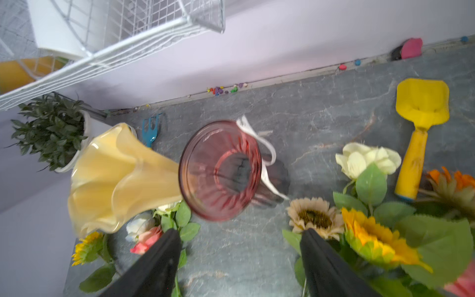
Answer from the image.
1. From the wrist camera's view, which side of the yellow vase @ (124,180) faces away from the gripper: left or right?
left
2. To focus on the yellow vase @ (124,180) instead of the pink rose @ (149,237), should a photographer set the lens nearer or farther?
nearer
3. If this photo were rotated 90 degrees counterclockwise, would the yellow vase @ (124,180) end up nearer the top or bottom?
bottom
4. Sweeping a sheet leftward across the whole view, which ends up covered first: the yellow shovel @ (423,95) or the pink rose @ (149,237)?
the yellow shovel
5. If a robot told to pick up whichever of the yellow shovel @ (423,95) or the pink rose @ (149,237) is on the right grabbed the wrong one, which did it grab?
the pink rose
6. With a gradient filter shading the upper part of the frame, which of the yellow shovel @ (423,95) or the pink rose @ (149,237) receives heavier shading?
the yellow shovel
